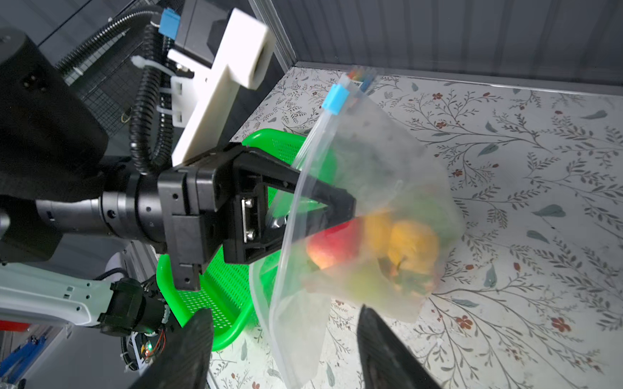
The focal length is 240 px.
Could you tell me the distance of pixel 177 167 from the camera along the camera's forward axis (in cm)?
12.0

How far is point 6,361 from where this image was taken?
0.60 meters

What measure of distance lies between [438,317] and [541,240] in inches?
6.39

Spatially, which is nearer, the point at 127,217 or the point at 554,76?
the point at 127,217

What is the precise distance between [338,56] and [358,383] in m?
0.74

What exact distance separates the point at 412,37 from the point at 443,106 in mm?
173

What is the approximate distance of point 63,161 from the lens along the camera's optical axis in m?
0.12

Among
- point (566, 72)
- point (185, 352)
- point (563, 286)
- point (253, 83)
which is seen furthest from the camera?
point (566, 72)

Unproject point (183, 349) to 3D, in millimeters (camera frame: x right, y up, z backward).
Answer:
(-38, -43, -70)

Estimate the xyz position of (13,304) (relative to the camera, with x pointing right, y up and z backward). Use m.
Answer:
(-0.411, -0.143, -0.298)

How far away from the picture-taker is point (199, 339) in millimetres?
81

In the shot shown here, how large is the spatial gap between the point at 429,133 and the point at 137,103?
0.49 m

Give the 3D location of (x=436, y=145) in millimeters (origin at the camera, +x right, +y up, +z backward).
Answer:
(227, 87, -473)

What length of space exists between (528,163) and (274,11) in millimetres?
739

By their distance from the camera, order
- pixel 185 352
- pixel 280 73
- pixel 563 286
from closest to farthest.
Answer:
1. pixel 185 352
2. pixel 563 286
3. pixel 280 73

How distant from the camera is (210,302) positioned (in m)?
0.47

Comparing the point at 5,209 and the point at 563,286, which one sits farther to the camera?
the point at 563,286

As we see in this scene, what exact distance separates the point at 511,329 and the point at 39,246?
471 millimetres

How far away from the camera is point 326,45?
2.376 ft

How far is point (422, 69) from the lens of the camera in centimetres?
60.5

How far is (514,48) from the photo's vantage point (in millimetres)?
465

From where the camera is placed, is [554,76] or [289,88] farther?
[289,88]

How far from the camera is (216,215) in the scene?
133 mm
